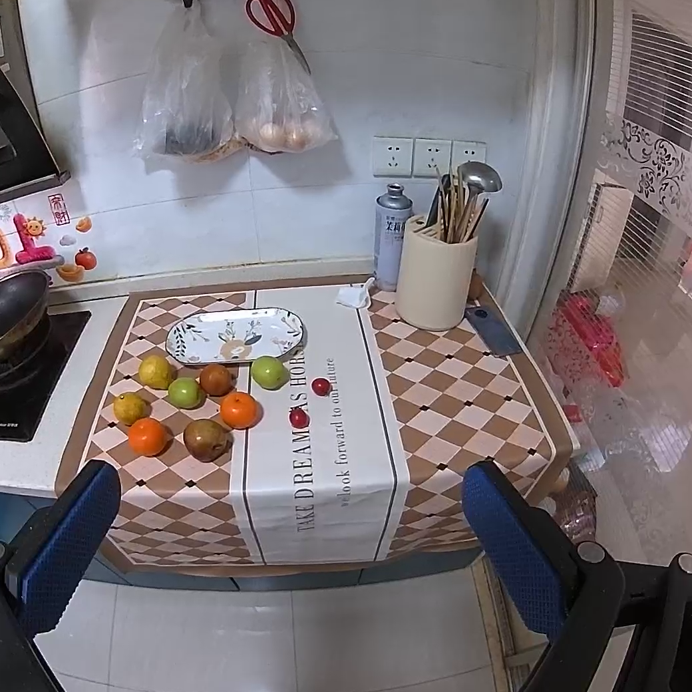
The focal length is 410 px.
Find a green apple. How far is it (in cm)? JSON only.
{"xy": [185, 393], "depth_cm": 67.4}
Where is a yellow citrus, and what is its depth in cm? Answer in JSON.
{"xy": [131, 408], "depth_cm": 64.6}
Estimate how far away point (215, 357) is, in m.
0.774
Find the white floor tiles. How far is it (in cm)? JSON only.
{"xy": [267, 639], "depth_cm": 97.4}
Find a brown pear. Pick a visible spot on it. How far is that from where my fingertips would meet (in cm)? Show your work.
Where the fingertips would meet: pixel (294, 458), depth ~ 12.9 cm
Brown pear: pixel (205, 440), depth ~ 58.7 cm
Ahead = object depth - fingertip depth = 58.7 - 12.9 = 45.8 cm
Right of the fingertips ~ -12.7 cm
Down from the fingertips ~ 10.4 cm
Distance = sqrt(ahead**2 + right**2 + down**2) = sqrt(45.8**2 + (-12.7)**2 + 10.4**2) = 48.7 cm
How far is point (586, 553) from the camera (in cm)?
6.2
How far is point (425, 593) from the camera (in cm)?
104.8
